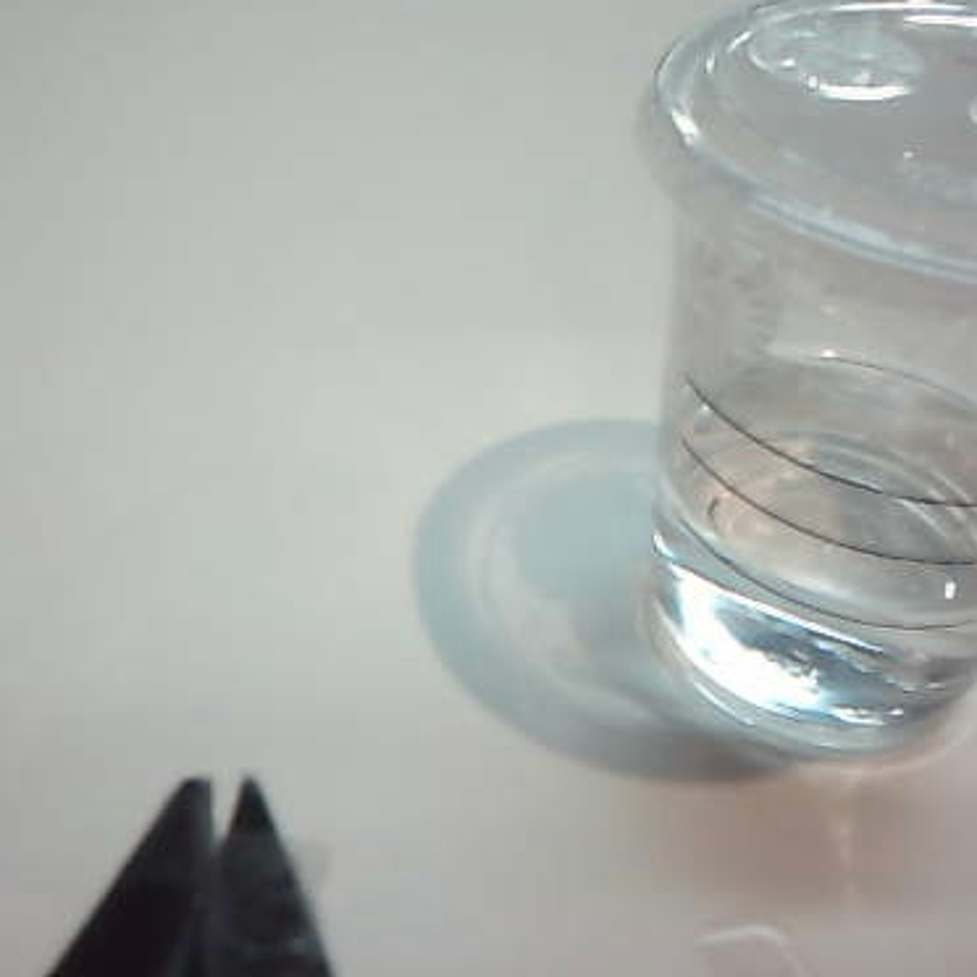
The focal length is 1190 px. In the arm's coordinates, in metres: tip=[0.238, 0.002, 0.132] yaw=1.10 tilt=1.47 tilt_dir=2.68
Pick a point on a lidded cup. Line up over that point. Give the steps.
Lidded cup: pixel (896, 374)
Going straight down, the gripper lands: below the picture
Gap right in the picture ≈ 0.088 m
Gap up in the picture ≈ 0.084 m
Picture right, in the arm's axes = (cos(yaw), sin(yaw)) = (cos(1.10), sin(1.10)) = (0.454, 0.891)
Picture up, in the arm's axes = (-sin(yaw), cos(yaw)) = (-0.891, 0.454)
Move = gap right × picture right + gap up × picture up = 0.088 × (0.454, 0.891) + 0.084 × (-0.891, 0.454) = (-0.035, 0.117) m
Target = tip + move = (0.238, 0.002) + (-0.035, 0.117) = (0.203, 0.119) m
Distance to move = √((-0.035)² + 0.117²) = 0.122 m
Lined up before moving (within 0.02 m)? 0.122 ≥ 0.02, so no
